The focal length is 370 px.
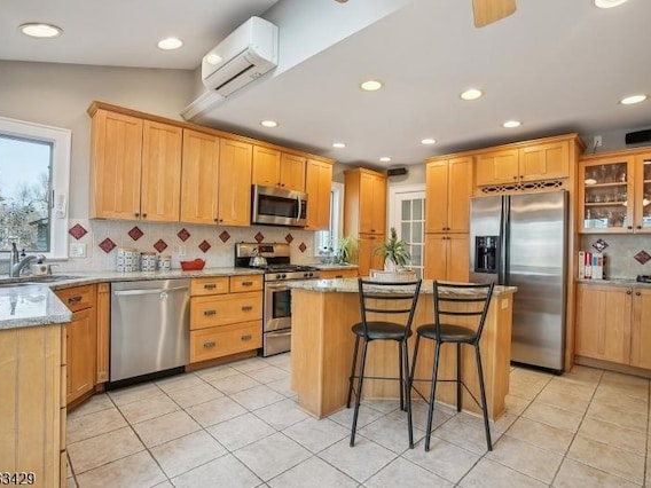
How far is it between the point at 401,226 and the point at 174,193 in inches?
133

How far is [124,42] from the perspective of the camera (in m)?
2.96

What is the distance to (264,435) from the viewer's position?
231 cm

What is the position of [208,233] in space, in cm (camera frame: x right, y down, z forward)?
(-130, -12, 414)

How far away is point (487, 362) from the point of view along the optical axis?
2.52 meters

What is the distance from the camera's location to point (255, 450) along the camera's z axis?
7.05ft

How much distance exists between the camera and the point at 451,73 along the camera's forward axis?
2.55 metres

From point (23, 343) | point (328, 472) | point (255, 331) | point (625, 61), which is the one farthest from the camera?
point (255, 331)

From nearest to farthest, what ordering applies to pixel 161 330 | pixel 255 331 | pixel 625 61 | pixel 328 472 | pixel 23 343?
1. pixel 23 343
2. pixel 328 472
3. pixel 625 61
4. pixel 161 330
5. pixel 255 331

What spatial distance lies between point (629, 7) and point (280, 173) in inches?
133

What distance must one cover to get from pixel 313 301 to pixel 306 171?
98.4 inches

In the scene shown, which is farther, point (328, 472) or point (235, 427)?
point (235, 427)

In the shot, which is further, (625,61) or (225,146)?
(225,146)

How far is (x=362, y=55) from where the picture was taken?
2.34 meters

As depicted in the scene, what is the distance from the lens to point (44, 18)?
2.47 metres

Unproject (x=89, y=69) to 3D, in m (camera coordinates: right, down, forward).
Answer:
(-2.09, -1.55, 3.35)

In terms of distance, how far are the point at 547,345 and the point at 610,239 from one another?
141 centimetres

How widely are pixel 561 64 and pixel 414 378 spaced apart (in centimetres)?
244

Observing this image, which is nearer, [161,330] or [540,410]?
[540,410]

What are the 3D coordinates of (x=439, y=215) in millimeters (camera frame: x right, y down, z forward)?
(1434, -353, 4546)

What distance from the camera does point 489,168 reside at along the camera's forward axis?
13.6ft

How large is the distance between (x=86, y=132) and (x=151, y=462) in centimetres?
281

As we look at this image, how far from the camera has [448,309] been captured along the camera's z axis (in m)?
2.63
